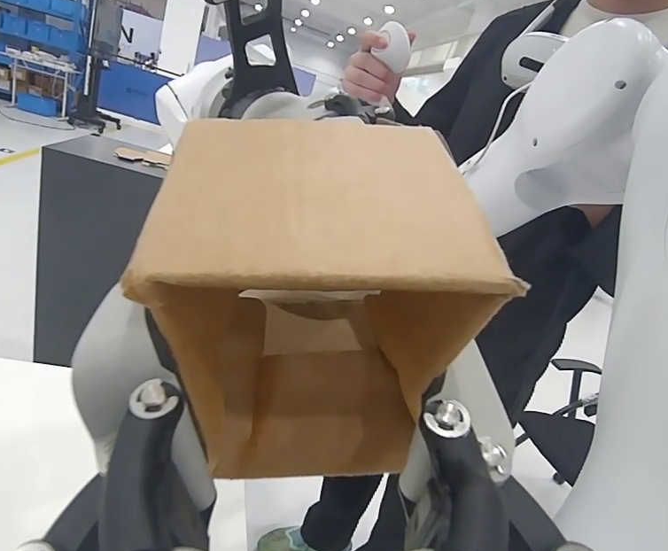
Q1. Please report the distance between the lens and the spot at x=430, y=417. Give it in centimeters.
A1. Roughly 9.0 centimeters from the viewpoint.

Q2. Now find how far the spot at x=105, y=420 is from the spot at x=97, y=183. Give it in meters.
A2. Approximately 1.103 meters.

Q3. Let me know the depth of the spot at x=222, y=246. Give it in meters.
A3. Close to 0.080 meters.

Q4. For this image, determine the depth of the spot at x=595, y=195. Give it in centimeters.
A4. Roughly 38.1 centimeters.

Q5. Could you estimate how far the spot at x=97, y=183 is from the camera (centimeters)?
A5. I'd say 101.6 centimeters.

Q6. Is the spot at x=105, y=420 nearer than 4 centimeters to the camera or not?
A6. no

